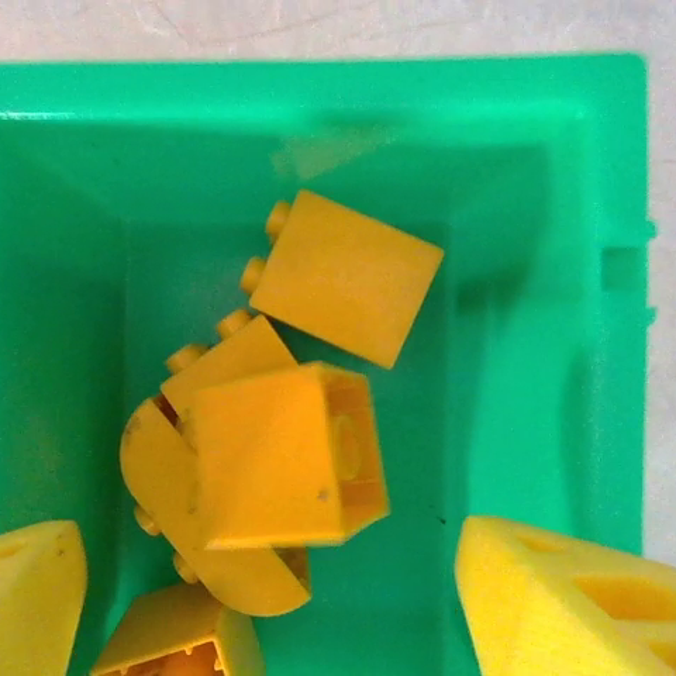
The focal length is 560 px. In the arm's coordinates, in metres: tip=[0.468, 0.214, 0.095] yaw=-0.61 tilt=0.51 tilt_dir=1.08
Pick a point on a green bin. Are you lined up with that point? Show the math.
Green bin: at (28, 352)
Where the gripper would land: (274, 515)
Gap right in the picture ≈ -0.048 m
Gap up in the picture ≈ 0.034 m
Picture right, in the arm's axes = (cos(yaw), sin(yaw)) = (cos(-0.61), sin(-0.61)) = (0.820, -0.573)
Picture up, in the arm's axes = (-sin(yaw), cos(yaw)) = (0.573, 0.820)
Move = gap right × picture right + gap up × picture up = -0.048 × (0.820, -0.573) + 0.034 × (0.573, 0.820) = (-0.020, 0.055) m
Target = tip + move = (0.468, 0.214) + (-0.020, 0.055) = (0.448, 0.269) m
Length of the move = √((-0.020)² + 0.055²) = 0.059 m
Lined up (within 0.02 m)? 0.059 ≥ 0.02, so no
